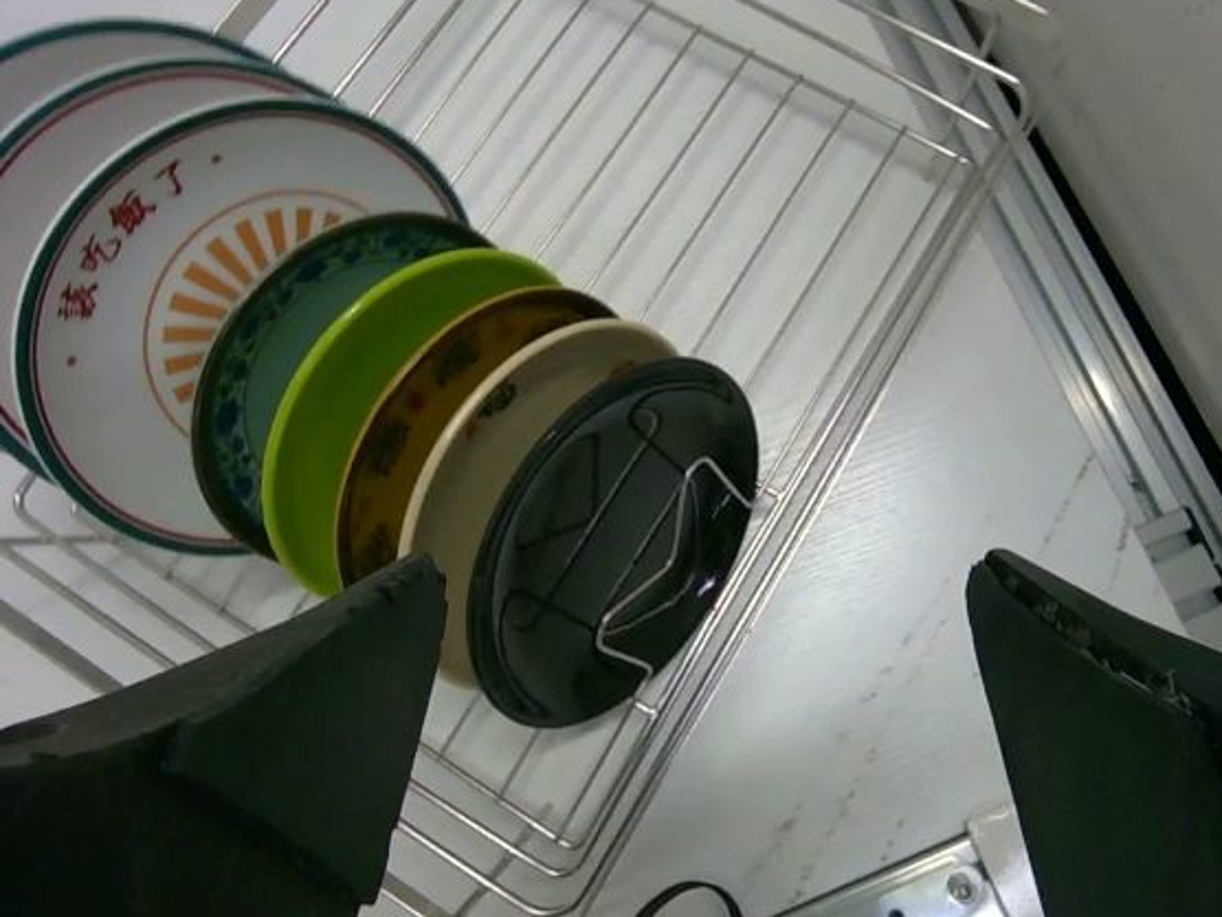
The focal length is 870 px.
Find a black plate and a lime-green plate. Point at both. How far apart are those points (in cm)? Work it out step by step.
Black plate: at (616, 537), depth ≈ 36.8 cm
Lime-green plate: at (330, 392), depth ≈ 27.5 cm
Offset in the image plane ≈ 9.9 cm
Depth offset = 36.8 − 27.5 = 9.3 cm
Distance = √(offset in the image plane² + depth offset²) = √(9.9² + 9.3²) = 13.6 cm
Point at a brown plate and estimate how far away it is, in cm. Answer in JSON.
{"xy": [416, 392], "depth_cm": 28.3}
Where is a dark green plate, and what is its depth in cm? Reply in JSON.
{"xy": [251, 374], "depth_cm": 29.6}
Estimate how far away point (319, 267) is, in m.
0.297
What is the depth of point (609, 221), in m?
0.436
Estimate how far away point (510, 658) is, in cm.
29.6
